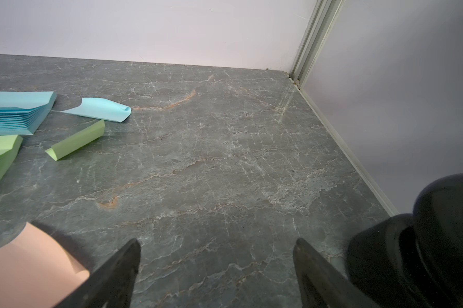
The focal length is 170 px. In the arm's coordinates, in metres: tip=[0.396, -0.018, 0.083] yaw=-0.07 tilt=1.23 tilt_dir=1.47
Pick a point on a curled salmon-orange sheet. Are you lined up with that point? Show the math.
Curled salmon-orange sheet: pixel (26, 266)
Going straight down, the gripper lands at: (209, 278)
Gap right in the image ≈ -0.145 m
Gap up in the image ≈ 0.004 m
Image right, in the arm's axes = (cos(yaw), sin(yaw)) = (cos(-0.07), sin(-0.07)) = (0.998, -0.070)
Image up, in the arm's axes = (-sin(yaw), cos(yaw)) = (0.070, 0.998)
Move = gap right · image right + gap up · image up = -0.145 · (0.998, -0.070) + 0.004 · (0.070, 0.998) = (-0.144, 0.014) m
Target = tip + move = (0.396, -0.018) + (-0.144, 0.014) = (0.252, -0.004) m
Distance to move = √((-0.144)² + 0.014²) = 0.145 m
Lined up (within 0.02 m)? 0.145 ≥ 0.02, so no
